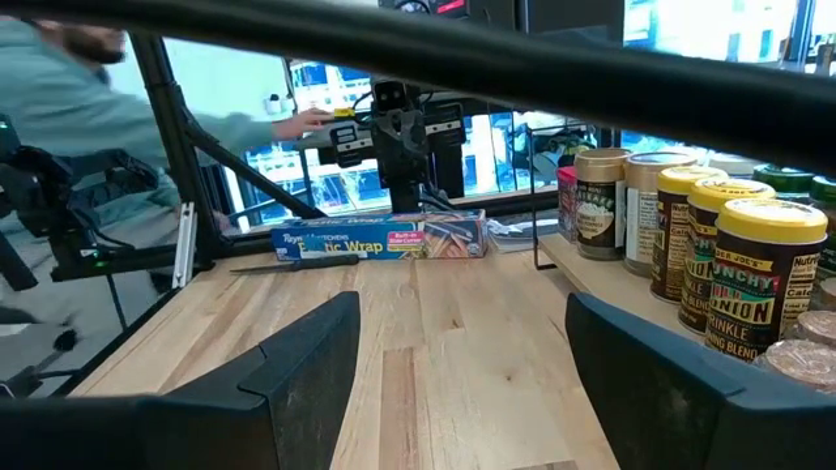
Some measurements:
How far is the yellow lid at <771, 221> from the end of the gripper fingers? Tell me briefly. The gap is 21.4 cm.
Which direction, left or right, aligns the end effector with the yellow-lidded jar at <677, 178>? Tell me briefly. Right, that's it.
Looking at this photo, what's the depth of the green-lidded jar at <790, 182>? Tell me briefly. 30.3 cm from the camera.
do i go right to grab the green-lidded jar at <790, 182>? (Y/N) Y
